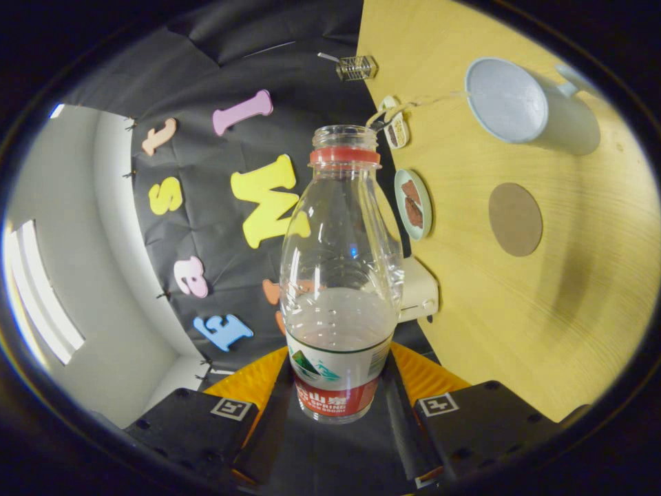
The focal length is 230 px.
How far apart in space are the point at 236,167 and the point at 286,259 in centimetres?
86.1

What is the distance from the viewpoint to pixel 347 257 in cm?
8.6

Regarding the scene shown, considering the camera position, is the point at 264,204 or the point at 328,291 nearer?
the point at 328,291

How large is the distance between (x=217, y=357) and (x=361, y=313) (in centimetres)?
150.1

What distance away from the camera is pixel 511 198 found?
0.782 feet

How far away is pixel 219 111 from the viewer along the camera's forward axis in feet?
2.312

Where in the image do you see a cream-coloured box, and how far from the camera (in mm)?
(419, 293), 501 mm

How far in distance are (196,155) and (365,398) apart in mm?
1083

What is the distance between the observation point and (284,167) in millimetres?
760

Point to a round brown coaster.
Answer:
(516, 220)

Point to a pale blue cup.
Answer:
[524, 103]

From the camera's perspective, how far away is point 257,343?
1.020 metres

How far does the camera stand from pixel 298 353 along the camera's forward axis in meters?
0.098

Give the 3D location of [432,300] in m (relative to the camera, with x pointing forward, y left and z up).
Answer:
(0.514, -0.256, -0.148)

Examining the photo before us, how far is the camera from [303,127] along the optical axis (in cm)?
70.4

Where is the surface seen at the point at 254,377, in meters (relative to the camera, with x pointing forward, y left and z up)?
(0.092, 0.039, -0.075)

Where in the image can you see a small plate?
(414,204)

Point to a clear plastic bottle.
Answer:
(341, 275)

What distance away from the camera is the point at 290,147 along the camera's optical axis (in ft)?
2.407

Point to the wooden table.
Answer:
[549, 310]

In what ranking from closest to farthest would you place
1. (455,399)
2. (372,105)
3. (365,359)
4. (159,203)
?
(455,399) → (365,359) → (372,105) → (159,203)

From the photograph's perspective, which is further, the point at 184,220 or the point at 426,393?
the point at 184,220

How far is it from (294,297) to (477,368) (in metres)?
0.561
